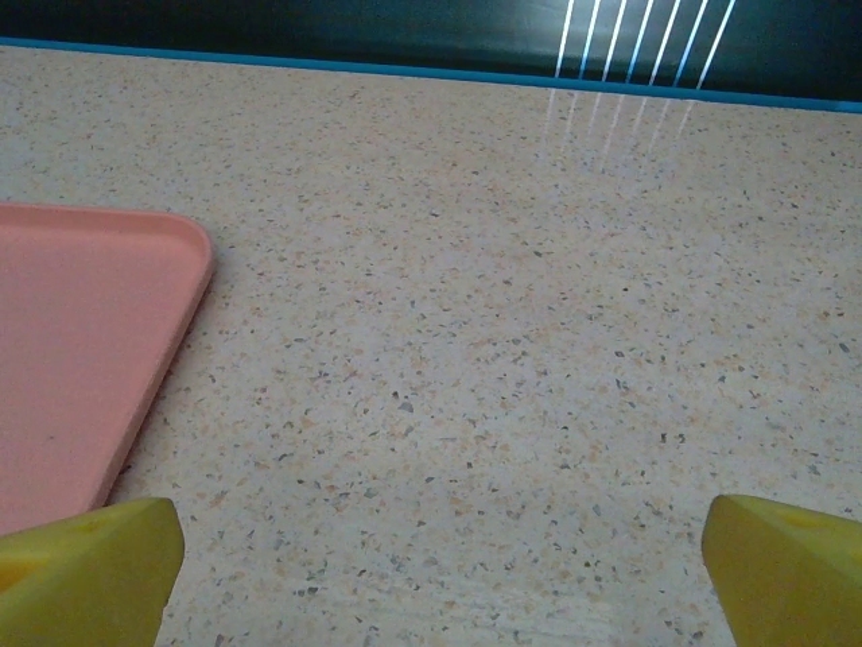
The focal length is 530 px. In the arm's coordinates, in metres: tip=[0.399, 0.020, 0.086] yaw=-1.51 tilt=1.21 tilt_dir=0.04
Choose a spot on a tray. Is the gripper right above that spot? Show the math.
Tray: at (68, 339)
Spot straight below the gripper: (427, 633)
Gap right in the picture: about -0.144 m
Gap up in the picture: about 0.101 m
Picture right, in the arm's axes = (cos(yaw), sin(yaw)) = (cos(-1.51), sin(-1.51)) = (0.061, -0.998)
Picture up, in the arm's axes = (-sin(yaw), cos(yaw)) = (0.998, 0.061)
Move = gap right * picture right + gap up * picture up = -0.144 * (0.061, -0.998) + 0.101 * (0.998, 0.061) = (0.092, 0.150) m
Target = tip + move = (0.399, 0.020) + (0.092, 0.150) = (0.491, 0.170) m
Distance to move = sqrt(0.092^2 + 0.150^2) = 0.176 m
Lined up (within 0.02 m)? 0.176 >= 0.02, so no
